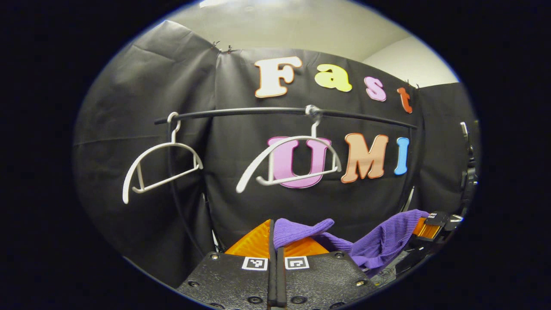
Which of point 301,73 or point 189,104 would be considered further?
point 301,73

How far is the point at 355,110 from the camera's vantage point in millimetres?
628

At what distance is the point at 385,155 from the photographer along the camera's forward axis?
62.0cm

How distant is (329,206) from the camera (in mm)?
673

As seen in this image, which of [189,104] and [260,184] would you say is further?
[260,184]

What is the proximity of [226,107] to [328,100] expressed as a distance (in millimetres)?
535

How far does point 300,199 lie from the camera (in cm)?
67.7

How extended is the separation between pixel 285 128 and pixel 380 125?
570mm

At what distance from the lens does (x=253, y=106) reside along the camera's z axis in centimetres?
65.6

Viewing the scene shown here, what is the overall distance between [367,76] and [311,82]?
45.4cm

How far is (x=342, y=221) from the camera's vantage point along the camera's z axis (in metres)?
0.675

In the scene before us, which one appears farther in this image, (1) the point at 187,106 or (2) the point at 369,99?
(2) the point at 369,99

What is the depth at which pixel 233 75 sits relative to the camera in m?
0.644

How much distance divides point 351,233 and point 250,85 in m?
1.204

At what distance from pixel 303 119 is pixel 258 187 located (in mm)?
441

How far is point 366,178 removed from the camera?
0.642 m

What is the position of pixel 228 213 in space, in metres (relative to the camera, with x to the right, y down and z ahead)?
(-0.270, 0.373, 0.702)

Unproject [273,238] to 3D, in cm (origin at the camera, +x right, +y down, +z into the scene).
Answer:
(-0.1, 7.7, 9.5)

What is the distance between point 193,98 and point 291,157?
56.2cm

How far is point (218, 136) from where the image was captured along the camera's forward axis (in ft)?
2.129

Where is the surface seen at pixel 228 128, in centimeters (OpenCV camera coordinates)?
(-23.3, -15.9, 64.6)
